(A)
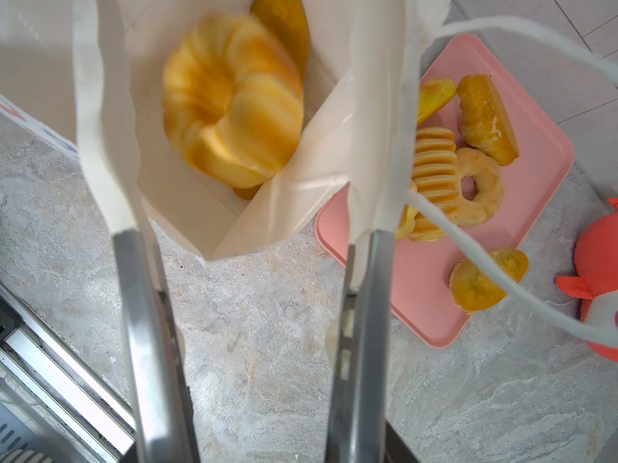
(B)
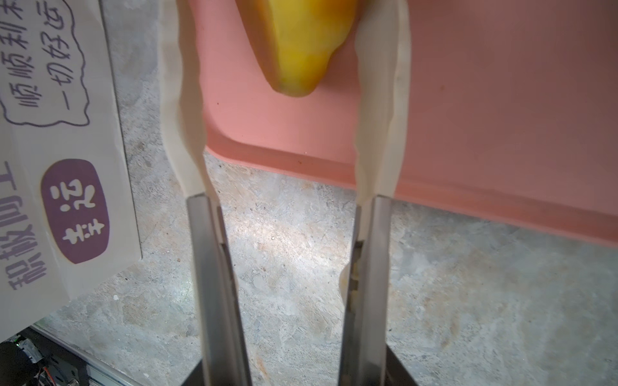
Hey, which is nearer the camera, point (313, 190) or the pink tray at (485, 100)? The pink tray at (485, 100) is closer.
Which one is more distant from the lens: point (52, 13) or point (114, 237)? The more distant is point (114, 237).
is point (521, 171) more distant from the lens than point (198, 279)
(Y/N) Y.
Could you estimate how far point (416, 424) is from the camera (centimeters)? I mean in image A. About 42.4cm from the camera.
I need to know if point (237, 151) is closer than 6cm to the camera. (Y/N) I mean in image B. N.
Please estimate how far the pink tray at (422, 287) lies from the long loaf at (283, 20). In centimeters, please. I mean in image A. My estimate is 36.7cm.
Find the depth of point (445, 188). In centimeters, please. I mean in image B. Depth: 11.7cm.
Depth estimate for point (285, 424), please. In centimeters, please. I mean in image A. I'd say 36.6cm.
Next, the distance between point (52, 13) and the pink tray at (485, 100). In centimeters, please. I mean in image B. I get 23.7cm.
